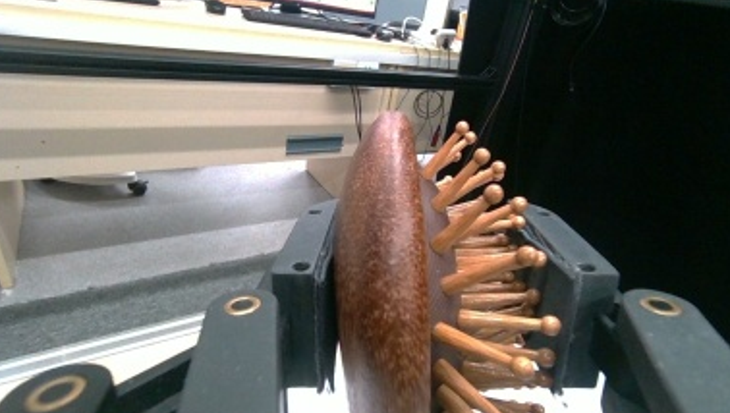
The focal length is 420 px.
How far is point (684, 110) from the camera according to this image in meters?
1.023

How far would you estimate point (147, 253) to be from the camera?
1407 millimetres

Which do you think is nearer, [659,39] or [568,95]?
[659,39]

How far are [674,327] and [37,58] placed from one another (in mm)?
944

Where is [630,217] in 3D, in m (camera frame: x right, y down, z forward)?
(0.781, 0.031, 1.191)

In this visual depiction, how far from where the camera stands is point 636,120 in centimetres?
113.7

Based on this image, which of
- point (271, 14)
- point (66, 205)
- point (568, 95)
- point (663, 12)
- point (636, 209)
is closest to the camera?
point (663, 12)

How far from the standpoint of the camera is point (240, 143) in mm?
1349

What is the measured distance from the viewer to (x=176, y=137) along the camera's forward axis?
124.4 cm

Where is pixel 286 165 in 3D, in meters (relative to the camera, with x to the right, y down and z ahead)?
(-0.394, -0.211, 2.157)

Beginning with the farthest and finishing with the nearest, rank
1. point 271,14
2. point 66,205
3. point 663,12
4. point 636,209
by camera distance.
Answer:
point 66,205 → point 271,14 → point 636,209 → point 663,12

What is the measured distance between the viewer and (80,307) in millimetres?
1171

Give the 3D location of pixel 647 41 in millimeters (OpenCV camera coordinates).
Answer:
(752, -439, 1076)

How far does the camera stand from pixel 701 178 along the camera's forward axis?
1.010 metres

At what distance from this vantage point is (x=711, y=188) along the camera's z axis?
99.2 cm

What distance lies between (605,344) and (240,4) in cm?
159.8

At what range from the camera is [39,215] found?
1.493m

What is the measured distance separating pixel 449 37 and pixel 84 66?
46.41 inches

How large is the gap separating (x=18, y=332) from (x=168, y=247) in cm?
46.0

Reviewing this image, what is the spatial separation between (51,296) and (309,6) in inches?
48.13

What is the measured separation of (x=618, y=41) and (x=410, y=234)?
137.0cm
